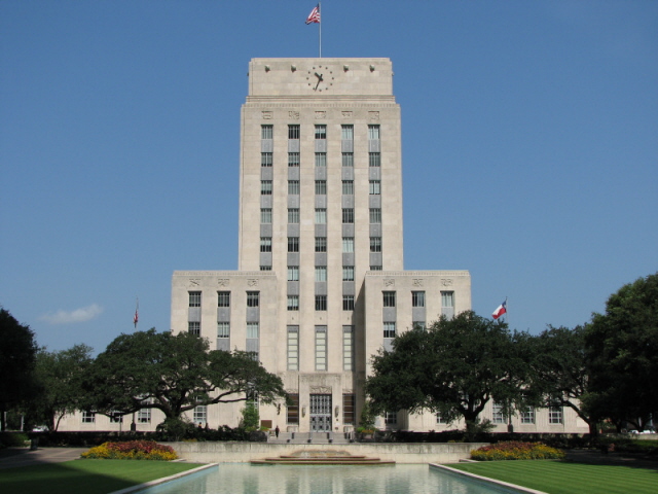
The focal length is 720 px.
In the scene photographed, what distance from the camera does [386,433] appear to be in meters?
71.9

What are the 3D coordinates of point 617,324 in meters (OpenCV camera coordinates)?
(19.13, 5.15, 47.78)

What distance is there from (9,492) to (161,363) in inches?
1123

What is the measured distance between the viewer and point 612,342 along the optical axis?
47062 mm

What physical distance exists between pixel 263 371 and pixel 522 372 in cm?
2151

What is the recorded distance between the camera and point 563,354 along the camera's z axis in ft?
217

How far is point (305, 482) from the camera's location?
123ft

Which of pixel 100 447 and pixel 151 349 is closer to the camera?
pixel 100 447

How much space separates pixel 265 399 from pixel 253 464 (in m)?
12.6

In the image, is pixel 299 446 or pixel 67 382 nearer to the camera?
pixel 299 446

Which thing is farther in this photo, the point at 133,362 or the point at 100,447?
the point at 133,362

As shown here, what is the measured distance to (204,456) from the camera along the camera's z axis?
49.9 m

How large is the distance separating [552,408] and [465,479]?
138 ft

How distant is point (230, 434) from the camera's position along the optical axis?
6381cm

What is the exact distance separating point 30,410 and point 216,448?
29.5 meters

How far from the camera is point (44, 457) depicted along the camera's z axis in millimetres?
48094

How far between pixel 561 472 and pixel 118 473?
22.3m

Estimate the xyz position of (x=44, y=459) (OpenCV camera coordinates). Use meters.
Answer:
(-18.21, 13.60, 46.16)

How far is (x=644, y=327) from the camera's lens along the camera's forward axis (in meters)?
43.2

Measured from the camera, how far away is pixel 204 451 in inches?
1976

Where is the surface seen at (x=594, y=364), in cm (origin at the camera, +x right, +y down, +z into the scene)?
(1931, 855, 5234)
